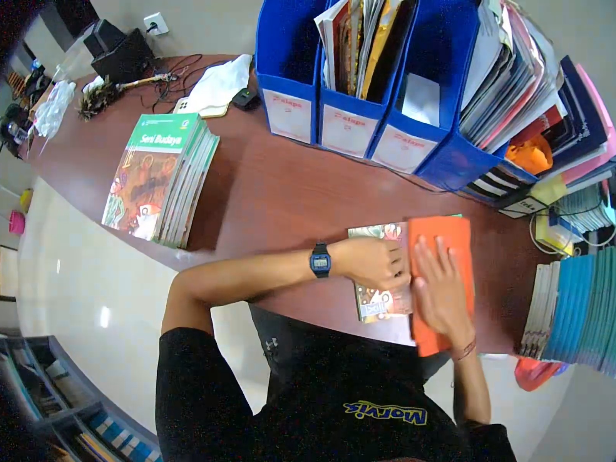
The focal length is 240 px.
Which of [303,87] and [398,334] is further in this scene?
[398,334]

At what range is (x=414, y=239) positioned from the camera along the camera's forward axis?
1.351ft

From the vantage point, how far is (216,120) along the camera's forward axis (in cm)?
50.0

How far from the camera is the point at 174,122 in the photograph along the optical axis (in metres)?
0.381

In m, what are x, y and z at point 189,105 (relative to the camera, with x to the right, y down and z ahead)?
(-0.322, -0.322, 0.505)

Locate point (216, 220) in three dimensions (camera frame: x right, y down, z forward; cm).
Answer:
(-18.2, -2.0, 44.7)

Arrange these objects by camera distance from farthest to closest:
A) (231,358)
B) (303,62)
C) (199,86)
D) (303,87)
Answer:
(231,358) > (199,86) > (303,87) > (303,62)

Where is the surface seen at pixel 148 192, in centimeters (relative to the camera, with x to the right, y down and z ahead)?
(-29.1, -6.7, 35.4)

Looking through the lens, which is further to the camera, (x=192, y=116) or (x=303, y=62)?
(x=192, y=116)

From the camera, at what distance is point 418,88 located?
0.339 metres

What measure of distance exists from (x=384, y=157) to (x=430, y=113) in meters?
0.130

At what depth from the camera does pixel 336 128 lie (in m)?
0.387

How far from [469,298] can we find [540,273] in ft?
0.917

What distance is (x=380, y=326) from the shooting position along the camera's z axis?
39.5 cm

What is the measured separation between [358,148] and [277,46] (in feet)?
0.806

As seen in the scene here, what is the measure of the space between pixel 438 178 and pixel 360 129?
7.83 inches

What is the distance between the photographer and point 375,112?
0.322 m

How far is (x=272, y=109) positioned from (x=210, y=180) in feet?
0.634

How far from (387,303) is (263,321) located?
1.152 ft

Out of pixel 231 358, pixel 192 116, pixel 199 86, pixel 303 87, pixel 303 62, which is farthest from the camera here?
pixel 231 358

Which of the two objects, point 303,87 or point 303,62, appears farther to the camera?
point 303,87

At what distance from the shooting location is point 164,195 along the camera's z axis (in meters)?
0.352

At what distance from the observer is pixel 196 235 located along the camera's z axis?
44.6cm
